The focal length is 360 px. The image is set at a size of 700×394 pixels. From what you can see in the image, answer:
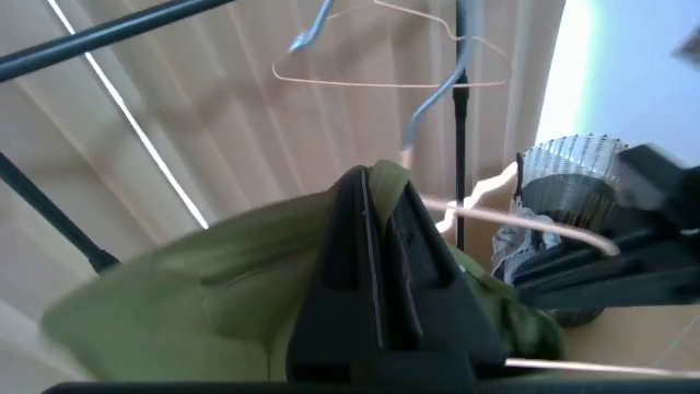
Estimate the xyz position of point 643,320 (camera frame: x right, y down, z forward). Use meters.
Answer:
(0.910, 0.376, 1.060)

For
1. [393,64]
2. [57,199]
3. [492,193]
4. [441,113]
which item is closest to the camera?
[57,199]

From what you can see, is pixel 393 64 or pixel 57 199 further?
pixel 393 64

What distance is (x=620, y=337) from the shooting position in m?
1.039

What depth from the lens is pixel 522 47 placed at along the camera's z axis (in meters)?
1.167

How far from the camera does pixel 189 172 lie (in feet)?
2.605

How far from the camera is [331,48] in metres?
0.811

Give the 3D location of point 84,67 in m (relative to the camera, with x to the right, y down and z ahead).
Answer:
(-0.440, -0.219, 0.589)

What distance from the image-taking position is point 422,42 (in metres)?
0.934

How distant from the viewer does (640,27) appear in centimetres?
106.5

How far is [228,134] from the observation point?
794 mm

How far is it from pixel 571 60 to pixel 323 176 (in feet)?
3.428

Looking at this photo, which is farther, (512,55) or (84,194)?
(512,55)

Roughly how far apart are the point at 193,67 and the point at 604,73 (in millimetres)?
1320

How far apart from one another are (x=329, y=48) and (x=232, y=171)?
1.208 ft

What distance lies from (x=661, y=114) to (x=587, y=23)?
38.2 cm

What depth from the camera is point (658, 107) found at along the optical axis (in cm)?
111.5

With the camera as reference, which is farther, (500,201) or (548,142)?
(500,201)

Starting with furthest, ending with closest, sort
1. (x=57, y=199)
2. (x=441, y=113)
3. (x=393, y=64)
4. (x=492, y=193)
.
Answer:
(x=492, y=193)
(x=441, y=113)
(x=393, y=64)
(x=57, y=199)

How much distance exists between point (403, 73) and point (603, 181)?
28.79 inches

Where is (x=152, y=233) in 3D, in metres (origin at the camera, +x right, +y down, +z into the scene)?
(-0.454, 0.086, 0.826)

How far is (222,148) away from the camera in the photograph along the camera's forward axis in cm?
80.4

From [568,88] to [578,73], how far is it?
0.225 feet
